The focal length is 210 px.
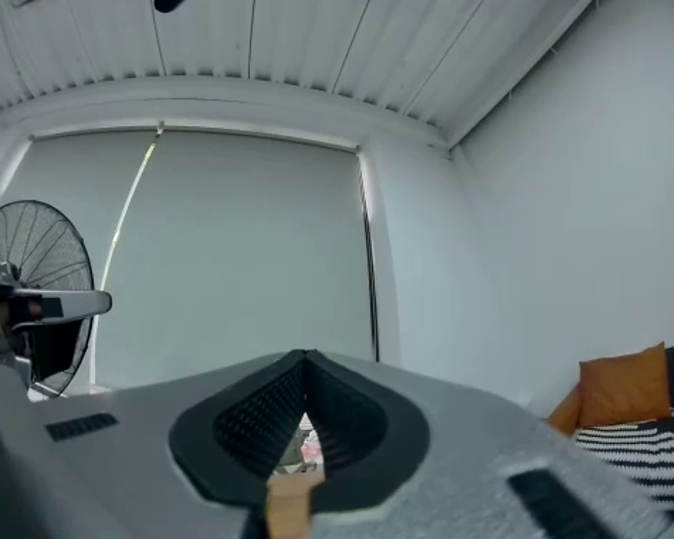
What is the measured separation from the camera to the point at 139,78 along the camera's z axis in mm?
898

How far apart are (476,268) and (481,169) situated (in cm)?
93.9

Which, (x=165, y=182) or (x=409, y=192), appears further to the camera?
(x=409, y=192)

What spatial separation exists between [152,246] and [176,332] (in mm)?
563

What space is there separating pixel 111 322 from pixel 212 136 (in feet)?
5.040

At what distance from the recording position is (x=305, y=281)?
1.351m

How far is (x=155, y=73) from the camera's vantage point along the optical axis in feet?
3.024

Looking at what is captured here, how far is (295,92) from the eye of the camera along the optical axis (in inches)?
53.58

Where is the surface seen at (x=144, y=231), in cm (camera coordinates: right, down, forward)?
(-121.7, -21.4, 101.2)

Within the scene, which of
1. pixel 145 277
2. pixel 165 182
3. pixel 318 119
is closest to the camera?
pixel 145 277

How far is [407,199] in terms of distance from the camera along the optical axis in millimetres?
1539

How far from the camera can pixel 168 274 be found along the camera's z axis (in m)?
1.033

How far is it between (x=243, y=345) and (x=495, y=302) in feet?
6.279

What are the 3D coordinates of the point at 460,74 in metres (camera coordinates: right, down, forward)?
(1.130, -1.603, 1.285)

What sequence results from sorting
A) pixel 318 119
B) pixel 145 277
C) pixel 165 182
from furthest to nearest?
1. pixel 318 119
2. pixel 165 182
3. pixel 145 277

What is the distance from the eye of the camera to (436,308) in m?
1.368

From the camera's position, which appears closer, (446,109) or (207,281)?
(207,281)

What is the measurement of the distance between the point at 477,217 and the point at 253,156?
6.647ft

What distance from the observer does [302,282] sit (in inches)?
52.82

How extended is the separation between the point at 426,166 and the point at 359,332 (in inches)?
60.39

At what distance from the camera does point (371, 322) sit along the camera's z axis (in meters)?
1.453

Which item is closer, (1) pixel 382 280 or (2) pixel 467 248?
(1) pixel 382 280

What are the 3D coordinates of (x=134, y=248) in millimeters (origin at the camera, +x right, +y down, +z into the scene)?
(-1249, -98, 968)
